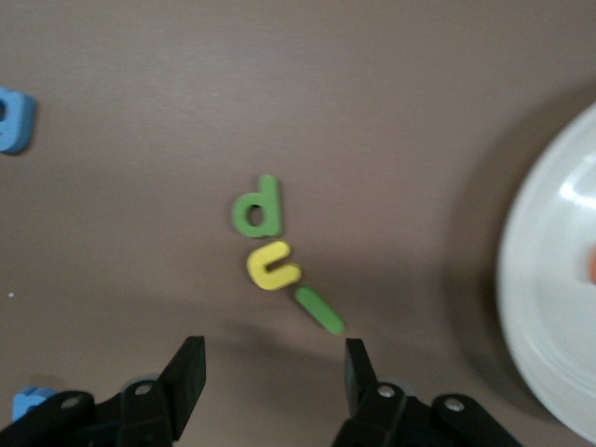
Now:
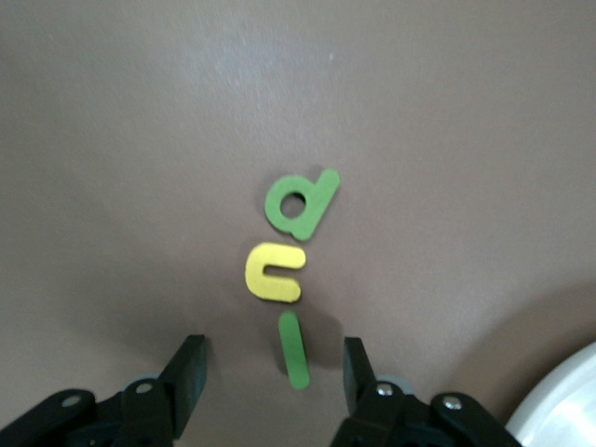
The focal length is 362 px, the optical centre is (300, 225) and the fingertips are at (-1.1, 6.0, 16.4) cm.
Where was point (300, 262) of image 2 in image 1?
[286, 250]
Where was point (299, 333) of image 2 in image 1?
[315, 297]
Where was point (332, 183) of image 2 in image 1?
[271, 184]
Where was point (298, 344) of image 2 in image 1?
[321, 304]
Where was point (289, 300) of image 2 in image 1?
[295, 280]
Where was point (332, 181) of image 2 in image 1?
[270, 182]
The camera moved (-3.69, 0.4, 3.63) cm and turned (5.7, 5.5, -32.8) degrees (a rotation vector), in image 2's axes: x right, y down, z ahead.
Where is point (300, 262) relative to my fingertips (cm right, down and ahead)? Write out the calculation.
Match in image 1: (286, 250)
Lens distortion: small
Corrected for the turn = (286, 250) rotated by (-5.7, -5.5, 32.8) degrees = (231, 263)
Disparity in x = 231 - 300 = -69 px
Pixels from centre = 231 - 300 = -69 px
Depth = (focal length · move right - pixels from centre · move ahead) / disparity = (362 · (-3.69) - (-69) · 3.63) / (-69) = (-1335.78 - (-250.47)) / (-69) = -1085.31 / (-69) = 15.7 cm
Right of the camera = (x - centre x) · depth / focal length = (300 - 300) · 15.7 / 362 = 0.0 cm
Down from the camera = (y - centre y) · depth / focal length = (262 - 225) · 15.7 / 362 = 1.6 cm
Offset = (right, down, depth) - fingertips = (0.0, 1.6, 15.7) - (-1.1, 6.0, 16.4) = (1.1, -4.4, -0.7) cm
Between the fingers? no
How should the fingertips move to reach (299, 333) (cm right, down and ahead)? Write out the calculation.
Match in image 1: (315, 297)
Lens distortion: small
Corrected for the turn = (315, 297) rotated by (-5.7, -5.5, 32.8) degrees = (229, 321)
Disparity in x = 229 - 299 = -70 px
Pixels from centre = 229 - 300 = -71 px
Depth = (focal length · move right - pixels from centre · move ahead) / disparity = (362 · (-3.69) - (-71) · 3.63) / (-70) = (-1335.78 - (-257.73)) / (-70) = -1078.05 / (-70) = 15.4 cm
Right of the camera = (x - centre x) · depth / focal length = (299 - 300) · 15.4 / 362 = 0.0 cm
Down from the camera = (y - centre y) · depth / focal length = (333 - 225) · 15.4 / 362 = 4.6 cm
Offset = (right, down, depth) - fingertips = (0.0, 4.6, 15.4) - (-1.1, 6.0, 16.4) = (1.1, -1.4, -1.0) cm
Between the fingers? maybe
